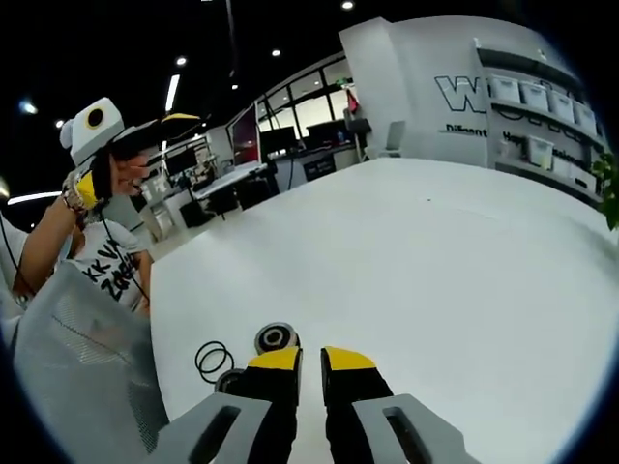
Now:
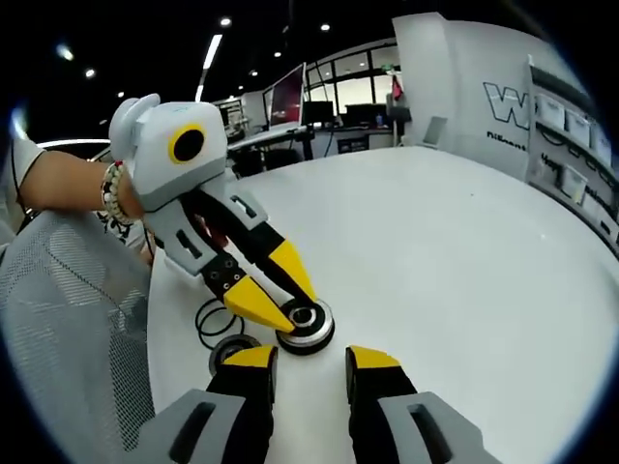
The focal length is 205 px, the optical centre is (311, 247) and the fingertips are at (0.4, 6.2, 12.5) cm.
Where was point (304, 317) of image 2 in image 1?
[275, 338]
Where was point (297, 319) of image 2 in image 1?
[270, 340]
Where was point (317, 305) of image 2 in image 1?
[283, 328]
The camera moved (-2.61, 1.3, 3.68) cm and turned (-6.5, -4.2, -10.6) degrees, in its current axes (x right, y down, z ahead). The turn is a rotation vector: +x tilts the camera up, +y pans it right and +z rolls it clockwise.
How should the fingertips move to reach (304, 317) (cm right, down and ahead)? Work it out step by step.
Match in image 1: (275, 338)
Lens distortion: too large to triangulate
Estimated depth ≈ 13.6 cm
Right of the camera ≈ -0.5 cm
Down from the camera ≈ 4.9 cm
From the fingertips = (right, down, depth) - fingertips = (-0.5, 4.9, 13.6) - (0.4, 6.2, 12.5) = (-0.9, -1.3, 1.1) cm
If I closed now, would that point be between the fingertips? maybe
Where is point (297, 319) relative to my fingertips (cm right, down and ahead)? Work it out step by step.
Match in image 1: (270, 340)
Lens distortion: too large to triangulate
Estimated depth ≈ 13.5 cm
Right of the camera ≈ -1.0 cm
Down from the camera ≈ 5.0 cm
From the fingertips = (right, down, depth) - fingertips = (-1.0, 5.0, 13.5) - (0.4, 6.2, 12.5) = (-1.4, -1.2, 1.0) cm
If I closed now, would that point be between the fingertips? maybe
